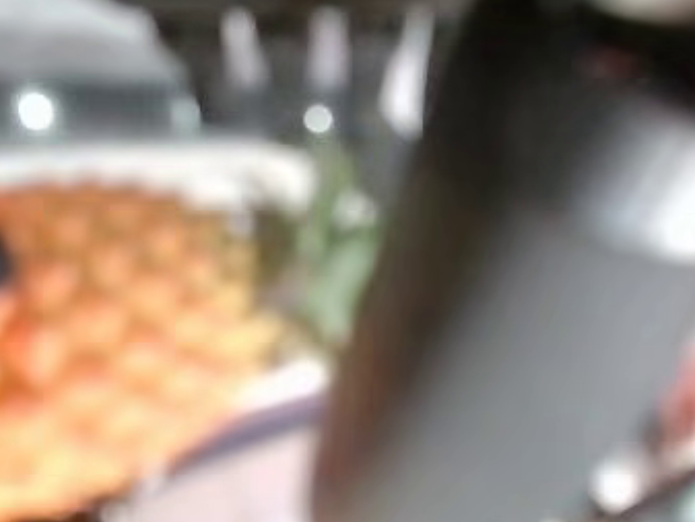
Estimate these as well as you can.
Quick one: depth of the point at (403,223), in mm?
~66 millimeters.
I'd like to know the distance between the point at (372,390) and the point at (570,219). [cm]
~3.3 centimeters.
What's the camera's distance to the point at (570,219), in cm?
~5.3 centimeters.
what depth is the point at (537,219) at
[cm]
~5.4 centimeters.
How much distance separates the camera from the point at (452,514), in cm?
~7.9 centimeters.
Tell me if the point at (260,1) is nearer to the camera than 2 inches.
No.
